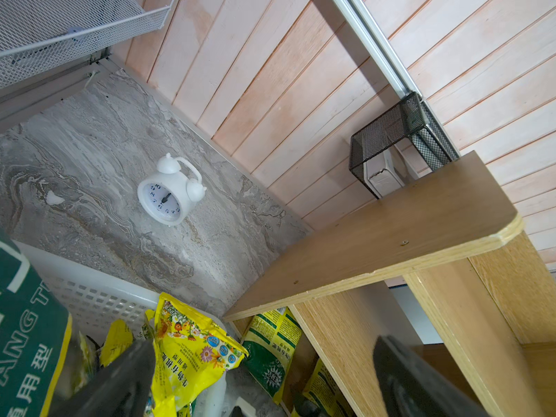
| the surface at x=539, y=17 camera depth (mm) | 388 |
| closer: the surface at x=262, y=403 or the surface at x=473, y=194 | surface at x=473, y=194 |
| range to the surface at x=101, y=197 (mm) | 355 |
| distance camera to the surface at x=502, y=231 (mm) | 173 |
| the surface at x=81, y=62 distance from the surface at x=502, y=231 (mm) | 659 |
| distance from camera to the surface at x=357, y=47 (mm) | 438 |
